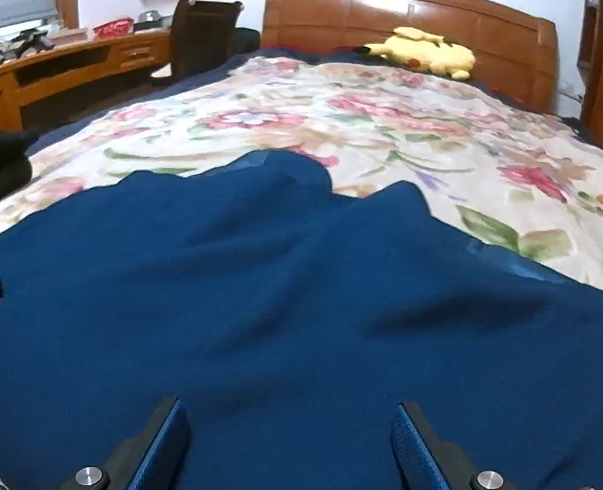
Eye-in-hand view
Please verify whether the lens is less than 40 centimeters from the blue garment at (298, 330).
Yes.
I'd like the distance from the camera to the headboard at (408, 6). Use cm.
145.4 centimeters.
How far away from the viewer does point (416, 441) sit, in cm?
8.4 centimeters.
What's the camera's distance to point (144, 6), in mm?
1816 millimeters.
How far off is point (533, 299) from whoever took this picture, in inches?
7.7 inches.
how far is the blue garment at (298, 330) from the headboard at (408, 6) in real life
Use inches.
72.3 inches.
